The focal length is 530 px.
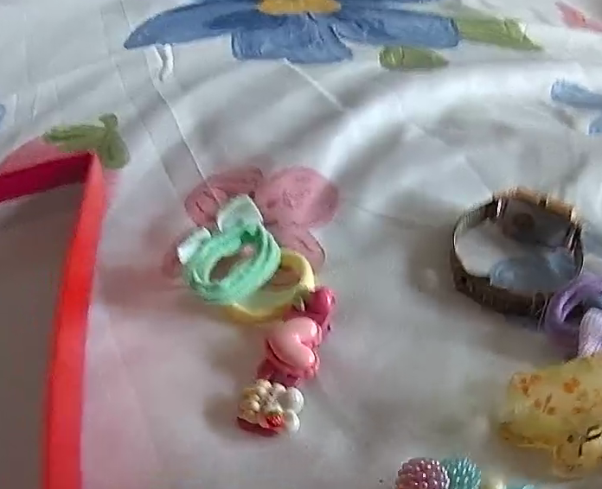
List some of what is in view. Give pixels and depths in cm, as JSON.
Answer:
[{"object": "red box", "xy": [72, 360], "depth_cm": 15.0}]

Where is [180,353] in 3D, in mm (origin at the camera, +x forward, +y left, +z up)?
(181, 43, -36)

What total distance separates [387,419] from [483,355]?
0.045 meters

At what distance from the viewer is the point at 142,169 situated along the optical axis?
10.70 inches

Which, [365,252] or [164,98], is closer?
[365,252]

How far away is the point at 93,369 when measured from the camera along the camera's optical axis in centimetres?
17.4

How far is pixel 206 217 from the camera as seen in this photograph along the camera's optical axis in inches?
9.59

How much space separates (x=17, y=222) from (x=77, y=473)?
0.438 feet

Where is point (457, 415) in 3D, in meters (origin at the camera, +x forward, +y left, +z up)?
(0.156, -0.049, -0.053)

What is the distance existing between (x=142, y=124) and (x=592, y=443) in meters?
0.277

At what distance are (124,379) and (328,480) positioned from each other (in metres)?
0.078

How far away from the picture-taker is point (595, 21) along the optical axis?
52.0cm

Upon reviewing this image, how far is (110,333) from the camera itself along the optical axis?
18.9 cm

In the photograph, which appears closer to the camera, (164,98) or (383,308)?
(383,308)

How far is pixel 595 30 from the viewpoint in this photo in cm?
49.4

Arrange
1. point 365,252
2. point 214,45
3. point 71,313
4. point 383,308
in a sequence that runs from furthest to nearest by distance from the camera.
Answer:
point 214,45
point 365,252
point 383,308
point 71,313

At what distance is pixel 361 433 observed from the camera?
0.499 ft

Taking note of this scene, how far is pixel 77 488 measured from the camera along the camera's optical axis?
0.129 m
